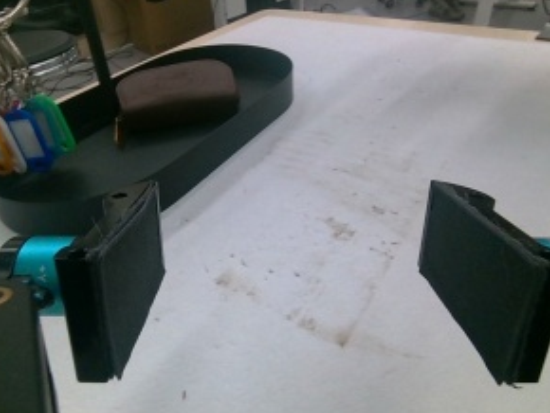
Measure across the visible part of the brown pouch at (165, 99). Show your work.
Real size ~ 10.2 cm
Edge pixels: (121, 110), (235, 82)
Size in the image = sqrt((235 - 121)**2 + (110 - 82)**2) = 117 px
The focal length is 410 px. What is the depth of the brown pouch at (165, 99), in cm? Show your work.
Depth = focal length * real size / size in the image = 410 * 10.2 / 117 = 35.7 cm
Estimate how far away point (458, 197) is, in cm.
9.4
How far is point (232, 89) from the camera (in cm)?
36.2
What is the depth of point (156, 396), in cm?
17.3
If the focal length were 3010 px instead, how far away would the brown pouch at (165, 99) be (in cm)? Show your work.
Depth = focal length * real size / size in the image = 3010 * 10.2 / 117 = 262.4 cm
